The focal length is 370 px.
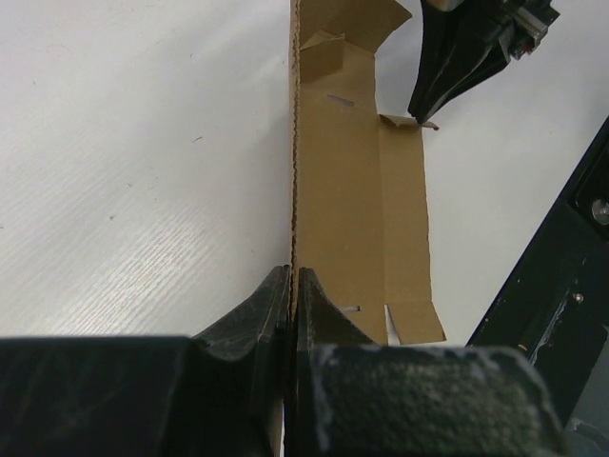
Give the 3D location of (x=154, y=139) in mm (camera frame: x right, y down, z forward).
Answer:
(-122, -74, 295)

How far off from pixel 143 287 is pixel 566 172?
0.455 meters

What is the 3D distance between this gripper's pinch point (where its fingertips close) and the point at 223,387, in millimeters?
102

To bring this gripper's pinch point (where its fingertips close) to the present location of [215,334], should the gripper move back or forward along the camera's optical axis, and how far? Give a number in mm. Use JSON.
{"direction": "back", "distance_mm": 70}

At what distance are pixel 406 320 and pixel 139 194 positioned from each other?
244 millimetres

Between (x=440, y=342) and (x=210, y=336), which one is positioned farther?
(x=440, y=342)

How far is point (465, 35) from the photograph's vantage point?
233 mm

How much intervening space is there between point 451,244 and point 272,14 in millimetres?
274

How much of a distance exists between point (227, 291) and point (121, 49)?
8.39 inches

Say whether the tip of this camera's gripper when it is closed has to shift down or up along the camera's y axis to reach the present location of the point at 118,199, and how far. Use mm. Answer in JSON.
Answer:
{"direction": "up", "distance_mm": 41}

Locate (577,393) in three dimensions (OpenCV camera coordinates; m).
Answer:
(0.272, 0.163, 0.373)

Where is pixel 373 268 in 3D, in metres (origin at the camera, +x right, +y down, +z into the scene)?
(0.056, 0.032, 0.323)

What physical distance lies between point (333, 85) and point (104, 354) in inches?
12.98

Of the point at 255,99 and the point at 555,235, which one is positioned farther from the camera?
the point at 555,235

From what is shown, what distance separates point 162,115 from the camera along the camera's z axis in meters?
0.299

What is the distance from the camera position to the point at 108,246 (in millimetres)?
274

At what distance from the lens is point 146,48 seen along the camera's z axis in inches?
11.95

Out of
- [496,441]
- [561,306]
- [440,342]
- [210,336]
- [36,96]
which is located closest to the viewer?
[496,441]

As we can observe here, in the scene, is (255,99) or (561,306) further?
(561,306)

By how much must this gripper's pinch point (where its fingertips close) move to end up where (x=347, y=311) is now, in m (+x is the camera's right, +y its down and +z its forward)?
(0.037, 0.050, 0.158)

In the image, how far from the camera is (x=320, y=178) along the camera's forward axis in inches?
12.22

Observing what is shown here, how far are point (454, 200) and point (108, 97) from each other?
12.65 inches

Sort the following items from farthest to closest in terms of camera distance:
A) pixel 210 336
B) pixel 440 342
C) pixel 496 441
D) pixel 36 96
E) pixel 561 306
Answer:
pixel 561 306
pixel 440 342
pixel 36 96
pixel 210 336
pixel 496 441

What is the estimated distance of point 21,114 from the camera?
0.887ft

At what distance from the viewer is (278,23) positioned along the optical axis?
1.120ft

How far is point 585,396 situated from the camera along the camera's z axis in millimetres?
375

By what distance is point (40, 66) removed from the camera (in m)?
0.279
